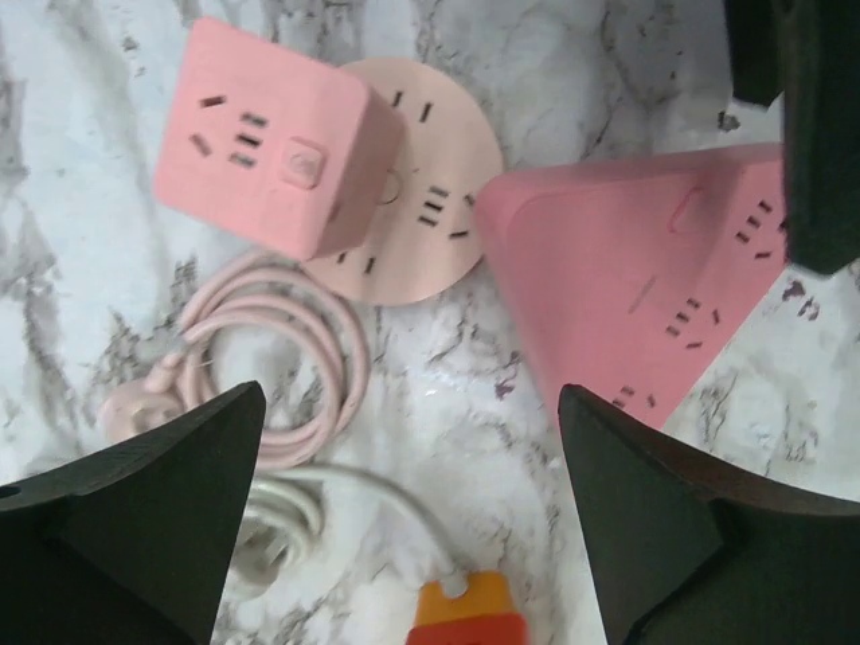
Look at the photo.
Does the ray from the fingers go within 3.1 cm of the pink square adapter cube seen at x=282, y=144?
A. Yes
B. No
B
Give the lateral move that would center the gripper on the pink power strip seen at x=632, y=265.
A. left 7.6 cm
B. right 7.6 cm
B
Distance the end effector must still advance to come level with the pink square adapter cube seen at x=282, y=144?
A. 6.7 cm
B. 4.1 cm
A
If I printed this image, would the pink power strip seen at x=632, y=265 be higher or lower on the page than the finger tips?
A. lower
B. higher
B
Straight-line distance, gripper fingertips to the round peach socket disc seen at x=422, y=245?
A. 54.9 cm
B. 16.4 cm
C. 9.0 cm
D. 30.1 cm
C
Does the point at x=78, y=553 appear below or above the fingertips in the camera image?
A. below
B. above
A
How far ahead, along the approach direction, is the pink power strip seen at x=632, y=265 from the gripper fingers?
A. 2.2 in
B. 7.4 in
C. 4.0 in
A
